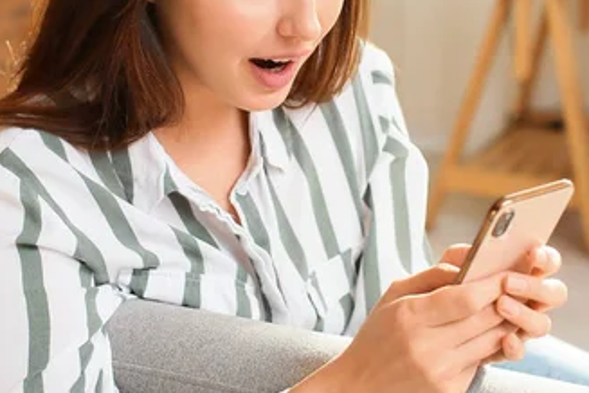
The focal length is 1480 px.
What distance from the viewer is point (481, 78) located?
3444mm

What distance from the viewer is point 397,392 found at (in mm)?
1080

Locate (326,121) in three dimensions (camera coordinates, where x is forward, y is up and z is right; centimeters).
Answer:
(156, 8, 3)

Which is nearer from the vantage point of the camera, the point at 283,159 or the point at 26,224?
the point at 26,224

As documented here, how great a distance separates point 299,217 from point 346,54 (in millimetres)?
187

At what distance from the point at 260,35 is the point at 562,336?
5.77 ft

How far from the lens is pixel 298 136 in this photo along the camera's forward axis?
5.00 ft

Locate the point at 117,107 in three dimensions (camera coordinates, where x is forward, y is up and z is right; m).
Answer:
(1.36, 0.08, -0.16)

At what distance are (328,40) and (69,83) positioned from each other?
305 millimetres

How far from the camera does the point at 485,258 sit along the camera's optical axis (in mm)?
1093

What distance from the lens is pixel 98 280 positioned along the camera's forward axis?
1297mm

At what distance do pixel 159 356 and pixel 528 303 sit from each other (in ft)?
1.00

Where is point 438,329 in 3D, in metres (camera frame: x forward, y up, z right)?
(1.09, -0.10, 0.11)

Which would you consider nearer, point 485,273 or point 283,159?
point 485,273

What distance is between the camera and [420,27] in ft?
13.4

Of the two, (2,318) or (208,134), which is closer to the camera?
(2,318)

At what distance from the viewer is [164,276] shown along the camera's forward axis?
1352 mm

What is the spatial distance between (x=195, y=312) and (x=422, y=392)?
28 cm

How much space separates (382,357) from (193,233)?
348 millimetres

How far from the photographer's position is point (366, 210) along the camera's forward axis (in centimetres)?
156

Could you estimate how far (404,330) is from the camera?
3.56ft
